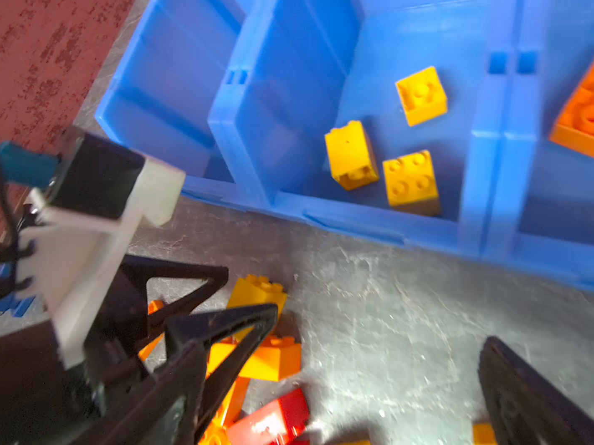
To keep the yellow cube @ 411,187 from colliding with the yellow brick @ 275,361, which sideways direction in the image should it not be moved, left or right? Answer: left
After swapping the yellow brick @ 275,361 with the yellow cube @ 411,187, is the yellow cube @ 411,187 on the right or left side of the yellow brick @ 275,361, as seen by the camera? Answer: left
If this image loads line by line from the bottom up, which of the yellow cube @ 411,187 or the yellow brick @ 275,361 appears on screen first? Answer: the yellow brick
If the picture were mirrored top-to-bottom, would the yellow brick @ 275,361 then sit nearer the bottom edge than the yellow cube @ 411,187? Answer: no
